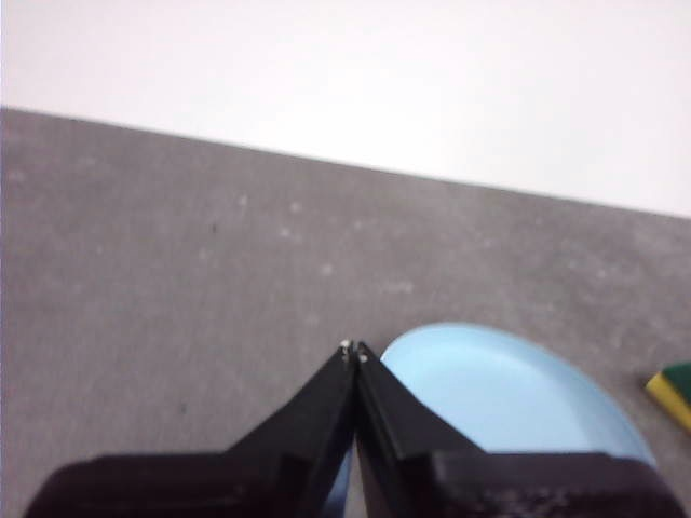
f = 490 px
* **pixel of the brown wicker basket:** Brown wicker basket not visible
* **depth at the plate located at x=507, y=393:** 0.395 m
